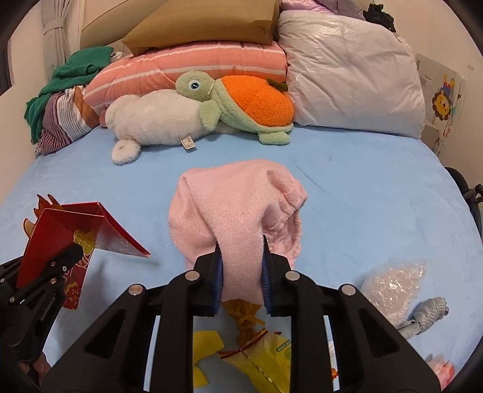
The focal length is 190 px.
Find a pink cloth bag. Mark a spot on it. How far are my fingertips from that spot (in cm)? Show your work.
Where the fingertips would meet: at (242, 245), depth ≈ 12.9 cm
Pink cloth bag: at (229, 211), depth ≈ 11.5 cm
Forward = object depth − fingertip depth = 11.5 − 12.9 = -1.4 cm
Right of the fingertips ≈ -0.8 cm
Down from the fingertips ≈ -2.6 cm
Total distance = √(forward² + right² + down²) = √((-1.4)² + (-0.8)² + (-2.6)²) = 3.1 cm
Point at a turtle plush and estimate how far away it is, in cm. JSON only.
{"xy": [241, 102], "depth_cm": 29.7}
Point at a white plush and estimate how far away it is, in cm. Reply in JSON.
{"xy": [150, 120], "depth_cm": 29.6}
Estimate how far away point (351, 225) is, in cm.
20.7
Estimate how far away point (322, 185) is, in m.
0.255
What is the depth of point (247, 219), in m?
0.111
